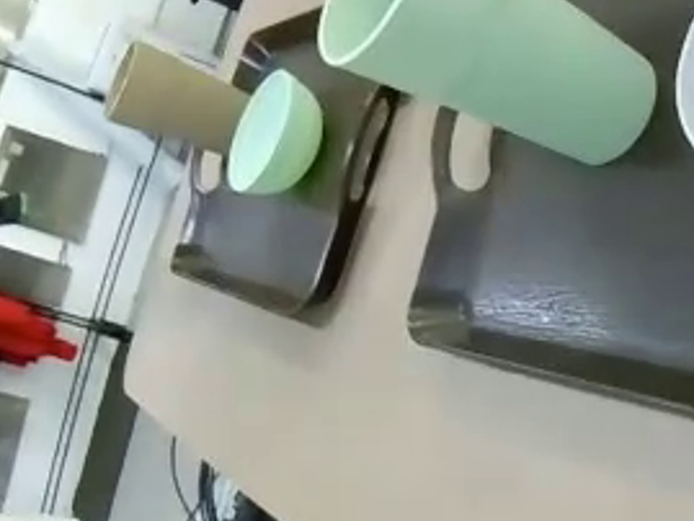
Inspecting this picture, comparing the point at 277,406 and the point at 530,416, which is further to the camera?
the point at 277,406

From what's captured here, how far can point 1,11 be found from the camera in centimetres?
381.5

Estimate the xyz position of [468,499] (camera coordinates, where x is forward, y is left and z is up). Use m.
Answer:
(0.509, -0.067, -0.133)

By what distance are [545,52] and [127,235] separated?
156.82 inches

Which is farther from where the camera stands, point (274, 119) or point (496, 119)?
point (274, 119)

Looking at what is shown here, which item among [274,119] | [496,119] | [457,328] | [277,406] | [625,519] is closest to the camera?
[625,519]

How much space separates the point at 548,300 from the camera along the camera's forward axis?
1.625 feet

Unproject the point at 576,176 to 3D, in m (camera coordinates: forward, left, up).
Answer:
(0.506, -0.126, 0.047)

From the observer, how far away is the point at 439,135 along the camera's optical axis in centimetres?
58.9

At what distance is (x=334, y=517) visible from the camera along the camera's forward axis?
62.7 cm

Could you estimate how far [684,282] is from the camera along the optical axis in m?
0.414

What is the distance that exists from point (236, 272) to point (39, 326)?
11.026 ft

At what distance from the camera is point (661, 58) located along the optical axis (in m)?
0.472

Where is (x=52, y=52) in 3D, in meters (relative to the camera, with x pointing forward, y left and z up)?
(3.949, 1.305, 0.916)

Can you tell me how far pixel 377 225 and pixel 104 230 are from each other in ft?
12.100

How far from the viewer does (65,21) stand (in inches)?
155.05

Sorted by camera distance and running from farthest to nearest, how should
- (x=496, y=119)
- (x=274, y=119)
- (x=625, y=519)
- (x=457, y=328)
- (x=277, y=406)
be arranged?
1. (x=274, y=119)
2. (x=277, y=406)
3. (x=457, y=328)
4. (x=496, y=119)
5. (x=625, y=519)

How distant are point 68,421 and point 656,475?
421.8 cm

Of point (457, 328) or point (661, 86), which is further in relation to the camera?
point (457, 328)

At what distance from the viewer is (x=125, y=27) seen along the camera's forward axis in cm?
405.0

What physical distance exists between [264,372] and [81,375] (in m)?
3.709

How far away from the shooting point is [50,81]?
13.009ft

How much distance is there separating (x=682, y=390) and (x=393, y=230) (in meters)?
0.325
